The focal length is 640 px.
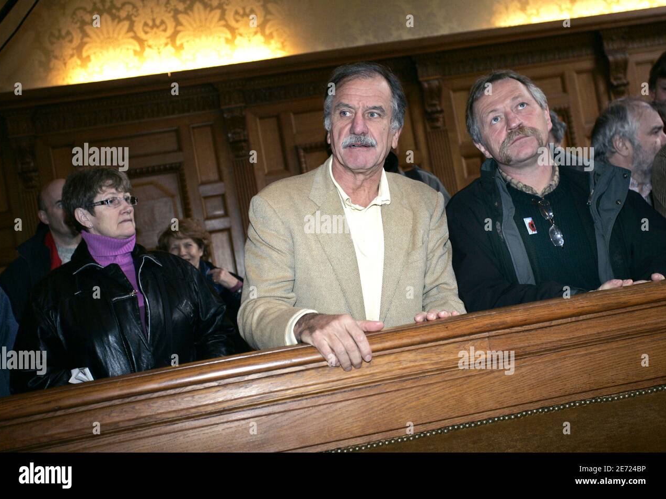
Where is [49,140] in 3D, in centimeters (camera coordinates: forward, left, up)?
(529, 235, 90)

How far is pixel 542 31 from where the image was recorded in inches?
216

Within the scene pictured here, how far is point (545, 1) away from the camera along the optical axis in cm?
574

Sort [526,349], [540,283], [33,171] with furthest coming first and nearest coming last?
[33,171], [540,283], [526,349]

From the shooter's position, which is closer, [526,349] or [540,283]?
[526,349]

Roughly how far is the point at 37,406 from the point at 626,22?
5.75 m

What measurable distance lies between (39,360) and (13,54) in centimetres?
399

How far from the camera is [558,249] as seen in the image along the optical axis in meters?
2.30

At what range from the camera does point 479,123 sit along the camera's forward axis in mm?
2530

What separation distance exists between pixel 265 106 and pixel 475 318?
4.34 metres

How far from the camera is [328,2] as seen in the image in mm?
5582

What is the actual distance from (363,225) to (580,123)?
4174 mm

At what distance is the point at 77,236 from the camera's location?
143 inches

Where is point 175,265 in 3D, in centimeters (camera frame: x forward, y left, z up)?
(270, 67, -7)

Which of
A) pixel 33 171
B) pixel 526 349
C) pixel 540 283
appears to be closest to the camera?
pixel 526 349

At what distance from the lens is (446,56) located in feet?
18.2

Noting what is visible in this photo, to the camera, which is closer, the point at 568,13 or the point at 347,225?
the point at 347,225

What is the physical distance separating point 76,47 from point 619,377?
523 cm

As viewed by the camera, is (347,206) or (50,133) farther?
(50,133)

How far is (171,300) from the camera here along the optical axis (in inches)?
102

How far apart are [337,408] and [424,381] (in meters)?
0.21

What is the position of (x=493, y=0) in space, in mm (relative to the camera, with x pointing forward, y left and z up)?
(5701, -1433, 2229)

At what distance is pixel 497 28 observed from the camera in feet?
17.9
